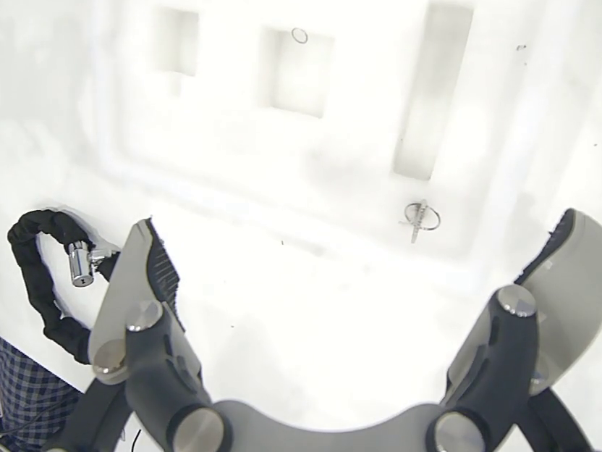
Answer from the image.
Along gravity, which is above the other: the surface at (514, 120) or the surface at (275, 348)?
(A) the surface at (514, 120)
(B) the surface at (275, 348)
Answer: (A)
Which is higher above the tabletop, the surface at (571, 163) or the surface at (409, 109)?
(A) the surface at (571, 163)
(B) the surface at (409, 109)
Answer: (B)
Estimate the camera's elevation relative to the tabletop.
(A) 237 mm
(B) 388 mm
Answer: (A)
